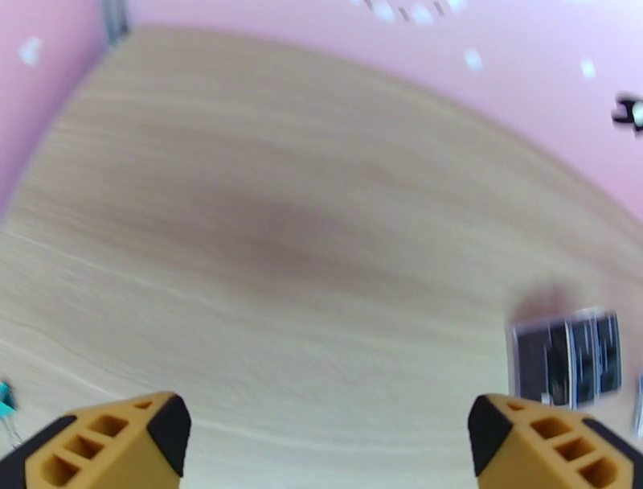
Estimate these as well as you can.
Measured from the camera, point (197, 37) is 34.7 cm away.
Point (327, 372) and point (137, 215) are 20.4 cm apart.
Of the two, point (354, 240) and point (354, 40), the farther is point (354, 40).
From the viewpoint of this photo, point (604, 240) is 40.5 cm away.
